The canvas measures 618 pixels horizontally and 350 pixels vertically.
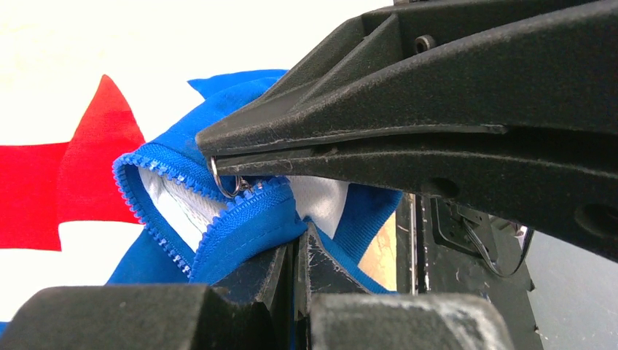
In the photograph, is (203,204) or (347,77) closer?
(347,77)

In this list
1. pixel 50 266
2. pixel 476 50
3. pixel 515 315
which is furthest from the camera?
pixel 515 315

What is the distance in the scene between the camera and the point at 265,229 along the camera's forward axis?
10.5 centimetres

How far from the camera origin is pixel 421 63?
2.66 inches

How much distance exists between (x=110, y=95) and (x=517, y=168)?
0.23m

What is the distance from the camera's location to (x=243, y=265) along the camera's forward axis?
9.3 centimetres

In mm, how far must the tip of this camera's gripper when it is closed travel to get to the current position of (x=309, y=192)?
19

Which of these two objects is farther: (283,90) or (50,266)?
(50,266)

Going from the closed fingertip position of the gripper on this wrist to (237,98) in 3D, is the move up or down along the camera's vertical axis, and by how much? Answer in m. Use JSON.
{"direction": "up", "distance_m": 0.062}

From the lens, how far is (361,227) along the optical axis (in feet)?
0.57

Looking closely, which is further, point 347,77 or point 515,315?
point 515,315

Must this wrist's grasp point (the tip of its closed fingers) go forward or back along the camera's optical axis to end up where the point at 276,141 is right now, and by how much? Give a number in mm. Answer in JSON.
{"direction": "back", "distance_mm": 55}

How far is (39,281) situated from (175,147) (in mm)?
109

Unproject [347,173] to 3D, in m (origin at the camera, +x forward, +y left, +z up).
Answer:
(0.092, -0.010, 0.001)

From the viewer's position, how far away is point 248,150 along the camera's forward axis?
0.10 meters

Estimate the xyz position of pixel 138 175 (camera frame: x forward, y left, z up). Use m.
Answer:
(0.133, 0.075, 0.001)

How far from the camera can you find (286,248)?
107 millimetres

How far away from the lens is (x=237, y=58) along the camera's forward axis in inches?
14.28

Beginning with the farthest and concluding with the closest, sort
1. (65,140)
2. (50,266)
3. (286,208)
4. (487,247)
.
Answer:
(487,247), (65,140), (50,266), (286,208)

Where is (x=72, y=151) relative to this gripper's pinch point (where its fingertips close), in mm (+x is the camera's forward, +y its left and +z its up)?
(21, 124, 40)

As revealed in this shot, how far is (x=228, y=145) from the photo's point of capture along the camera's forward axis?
99mm

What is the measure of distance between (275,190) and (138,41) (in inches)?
11.82

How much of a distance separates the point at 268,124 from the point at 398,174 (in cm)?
4.0

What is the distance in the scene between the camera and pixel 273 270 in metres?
0.09

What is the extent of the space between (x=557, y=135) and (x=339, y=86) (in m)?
0.06

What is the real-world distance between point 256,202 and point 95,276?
9.6 centimetres

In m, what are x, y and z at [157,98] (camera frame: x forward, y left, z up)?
(0.215, 0.108, 0.055)
